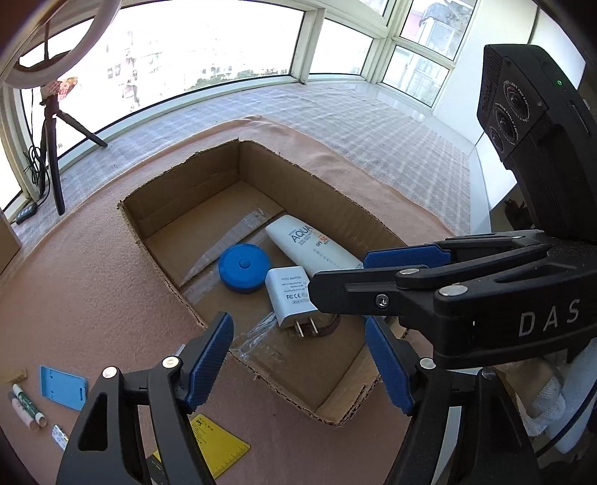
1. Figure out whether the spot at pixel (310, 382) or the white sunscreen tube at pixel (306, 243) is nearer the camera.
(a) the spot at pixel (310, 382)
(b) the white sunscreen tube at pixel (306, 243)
(a) the spot at pixel (310, 382)
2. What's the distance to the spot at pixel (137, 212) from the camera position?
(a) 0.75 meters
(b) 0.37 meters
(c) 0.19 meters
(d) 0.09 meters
(c) 0.19 meters
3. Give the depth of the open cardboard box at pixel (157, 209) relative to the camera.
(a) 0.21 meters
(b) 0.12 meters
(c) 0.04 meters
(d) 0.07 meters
(a) 0.21 meters
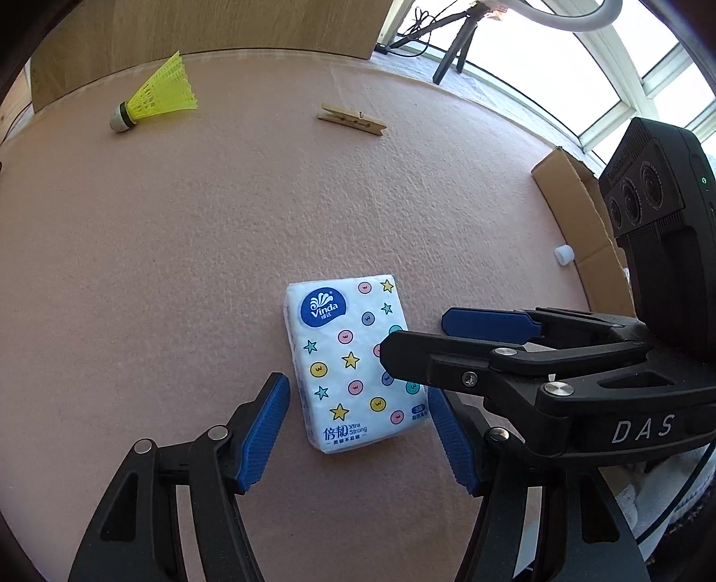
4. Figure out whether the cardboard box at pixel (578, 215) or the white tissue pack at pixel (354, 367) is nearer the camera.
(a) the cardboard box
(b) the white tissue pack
(b) the white tissue pack
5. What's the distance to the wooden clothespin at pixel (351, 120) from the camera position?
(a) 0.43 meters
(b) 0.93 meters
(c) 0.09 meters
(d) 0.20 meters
(d) 0.20 meters
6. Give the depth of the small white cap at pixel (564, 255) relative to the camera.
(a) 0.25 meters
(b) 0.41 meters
(a) 0.25 meters
